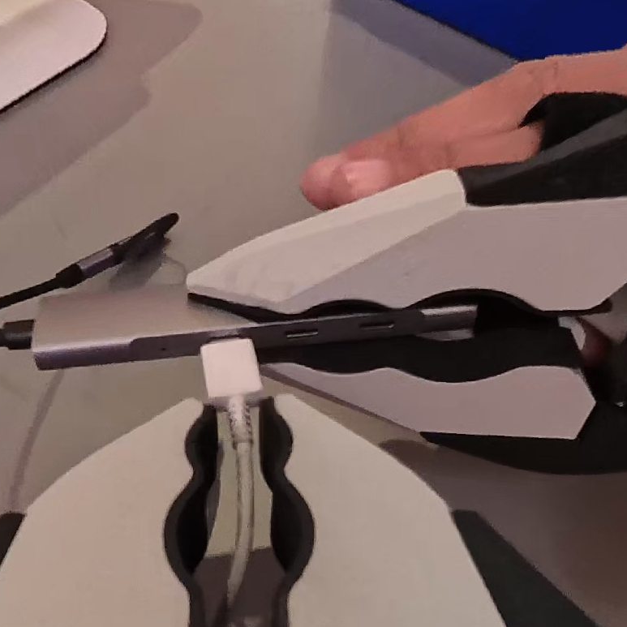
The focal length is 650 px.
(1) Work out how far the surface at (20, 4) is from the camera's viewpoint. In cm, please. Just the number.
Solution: 41.7
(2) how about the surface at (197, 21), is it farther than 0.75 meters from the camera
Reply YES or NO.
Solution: NO
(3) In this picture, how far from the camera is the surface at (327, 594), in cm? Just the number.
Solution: 7.6
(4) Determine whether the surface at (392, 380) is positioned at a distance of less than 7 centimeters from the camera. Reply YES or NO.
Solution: NO
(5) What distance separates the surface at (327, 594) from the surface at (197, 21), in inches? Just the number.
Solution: 15.5
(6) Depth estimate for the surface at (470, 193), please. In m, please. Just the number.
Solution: 0.141
